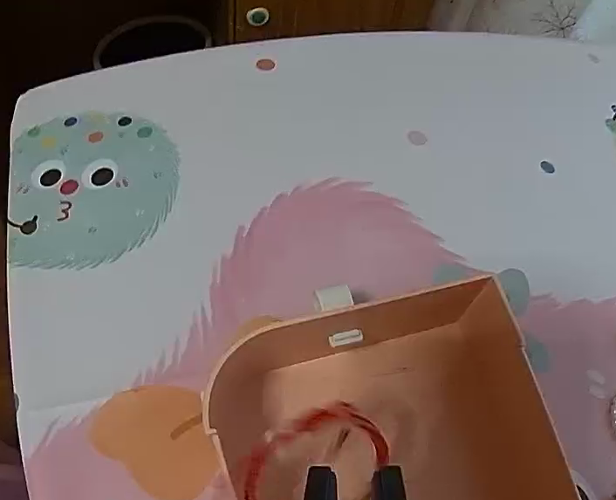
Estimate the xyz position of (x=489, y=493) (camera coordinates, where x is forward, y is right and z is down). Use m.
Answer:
(0.213, 0.082, 0.107)

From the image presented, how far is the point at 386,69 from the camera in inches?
14.26

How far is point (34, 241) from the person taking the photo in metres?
0.267

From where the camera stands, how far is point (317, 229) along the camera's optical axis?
0.284 m

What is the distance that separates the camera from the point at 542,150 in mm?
337

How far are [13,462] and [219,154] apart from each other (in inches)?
15.42

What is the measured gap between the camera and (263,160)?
0.306m

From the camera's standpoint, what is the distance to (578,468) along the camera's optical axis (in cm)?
22.5

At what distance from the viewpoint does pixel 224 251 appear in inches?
10.69

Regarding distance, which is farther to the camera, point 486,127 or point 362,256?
point 486,127

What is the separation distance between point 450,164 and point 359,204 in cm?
6.9

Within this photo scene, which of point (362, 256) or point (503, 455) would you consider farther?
point (362, 256)

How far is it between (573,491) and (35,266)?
0.276 meters

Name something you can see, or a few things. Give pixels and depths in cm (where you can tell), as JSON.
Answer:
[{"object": "red cord bracelet", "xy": [318, 447]}, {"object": "cartoon-printed table", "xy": [349, 124], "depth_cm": 32.8}, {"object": "peach jewelry box", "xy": [516, 421], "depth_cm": 21.0}]

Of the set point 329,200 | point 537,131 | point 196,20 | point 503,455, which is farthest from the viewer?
point 196,20

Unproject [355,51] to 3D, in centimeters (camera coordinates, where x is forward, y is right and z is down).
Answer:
(37.1, 3.2, -14.5)

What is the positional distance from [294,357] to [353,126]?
0.162m

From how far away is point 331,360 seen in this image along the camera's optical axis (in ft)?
0.785
